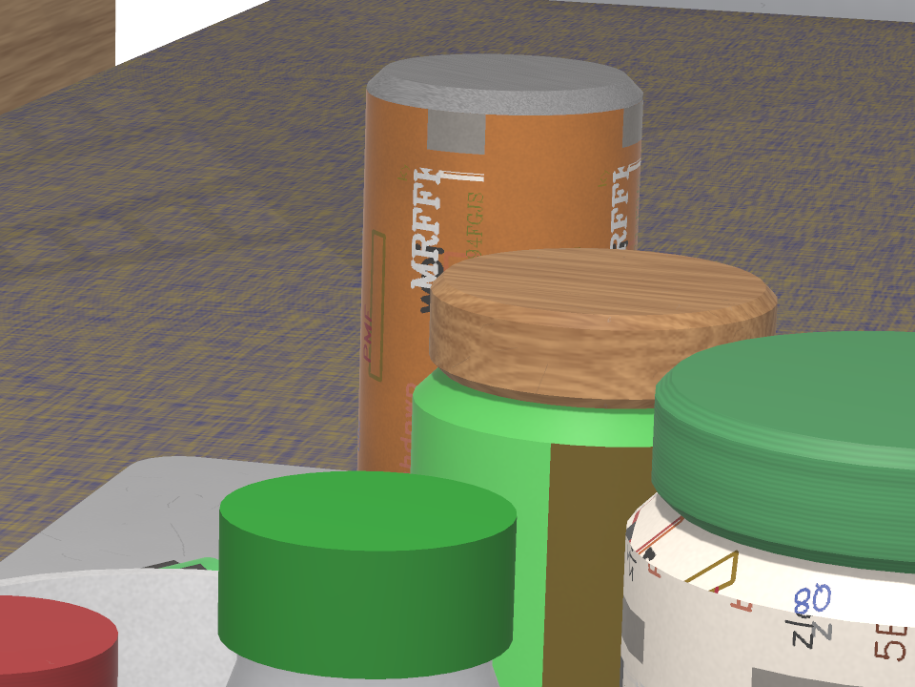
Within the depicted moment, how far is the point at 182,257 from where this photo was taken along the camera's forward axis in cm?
124.9

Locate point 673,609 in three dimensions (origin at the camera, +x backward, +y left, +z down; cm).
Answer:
(-43.8, -2.6, 3.2)

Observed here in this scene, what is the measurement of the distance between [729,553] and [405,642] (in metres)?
0.09

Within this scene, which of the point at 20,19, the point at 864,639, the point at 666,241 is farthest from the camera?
the point at 20,19

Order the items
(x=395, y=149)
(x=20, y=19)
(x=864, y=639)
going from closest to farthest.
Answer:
(x=864, y=639) < (x=395, y=149) < (x=20, y=19)

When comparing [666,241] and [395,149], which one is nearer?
[395,149]

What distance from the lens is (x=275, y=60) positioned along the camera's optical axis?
1.70 meters

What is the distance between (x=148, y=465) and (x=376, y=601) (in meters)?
0.63

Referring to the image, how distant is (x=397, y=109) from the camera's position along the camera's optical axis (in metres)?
0.85

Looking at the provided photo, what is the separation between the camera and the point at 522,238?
2.760 ft

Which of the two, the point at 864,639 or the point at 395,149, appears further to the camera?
the point at 395,149

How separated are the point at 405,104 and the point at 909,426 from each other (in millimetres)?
423

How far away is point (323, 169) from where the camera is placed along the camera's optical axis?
4.668 ft

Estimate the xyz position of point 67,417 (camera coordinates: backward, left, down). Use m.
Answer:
(-1.026, 0.110, 0.021)

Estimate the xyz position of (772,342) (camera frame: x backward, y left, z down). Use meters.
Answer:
(-0.473, -0.041, 0.000)

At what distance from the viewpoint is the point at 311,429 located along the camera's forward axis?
1.02m

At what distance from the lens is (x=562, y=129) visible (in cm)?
83.8

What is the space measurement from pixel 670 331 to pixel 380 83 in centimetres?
30.2

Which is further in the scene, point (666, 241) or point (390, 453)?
point (666, 241)

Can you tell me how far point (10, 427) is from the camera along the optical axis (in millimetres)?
1013

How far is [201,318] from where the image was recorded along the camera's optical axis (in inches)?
45.53

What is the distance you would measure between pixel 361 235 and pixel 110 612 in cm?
77.5

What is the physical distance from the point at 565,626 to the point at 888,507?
15.7 centimetres
